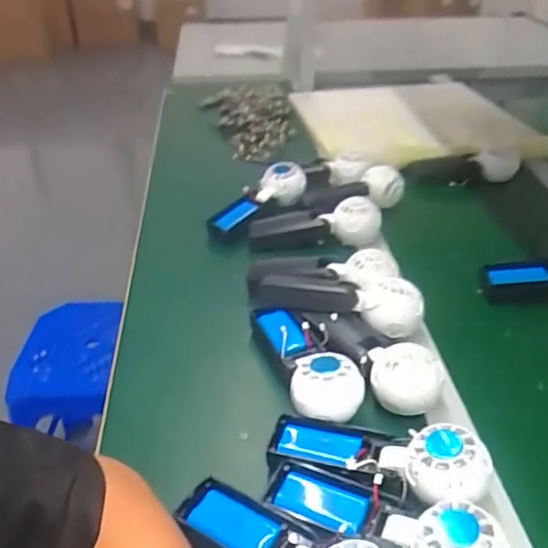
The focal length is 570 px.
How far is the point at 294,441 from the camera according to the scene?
18.96 inches

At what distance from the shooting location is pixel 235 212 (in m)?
0.770

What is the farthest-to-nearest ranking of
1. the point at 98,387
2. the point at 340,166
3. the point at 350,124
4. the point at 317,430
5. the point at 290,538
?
the point at 350,124 > the point at 98,387 > the point at 340,166 > the point at 317,430 > the point at 290,538

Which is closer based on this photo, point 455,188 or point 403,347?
point 403,347

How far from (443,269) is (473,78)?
0.853 metres

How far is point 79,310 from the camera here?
108.3 cm

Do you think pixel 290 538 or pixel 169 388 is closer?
pixel 290 538

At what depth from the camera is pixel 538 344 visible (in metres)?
0.593

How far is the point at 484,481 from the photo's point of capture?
415mm

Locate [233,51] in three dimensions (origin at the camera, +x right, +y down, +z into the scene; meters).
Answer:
(-0.110, -0.596, 1.528)

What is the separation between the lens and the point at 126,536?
361 mm

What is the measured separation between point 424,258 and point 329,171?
0.643 ft

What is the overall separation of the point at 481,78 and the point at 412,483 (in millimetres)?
1309

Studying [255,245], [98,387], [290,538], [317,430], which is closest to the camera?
[290,538]

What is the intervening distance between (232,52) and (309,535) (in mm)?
1378

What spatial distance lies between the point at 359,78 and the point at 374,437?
3.782 ft

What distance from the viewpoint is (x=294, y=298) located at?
604mm

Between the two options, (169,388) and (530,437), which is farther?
(169,388)

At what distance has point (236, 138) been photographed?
102.5 cm

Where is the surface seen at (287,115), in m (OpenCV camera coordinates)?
(0.025, -0.304, 1.089)

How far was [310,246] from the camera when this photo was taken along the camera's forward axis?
0.740 metres

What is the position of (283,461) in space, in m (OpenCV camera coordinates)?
(0.008, 0.151, 0.458)

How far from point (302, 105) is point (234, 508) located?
3.160 feet
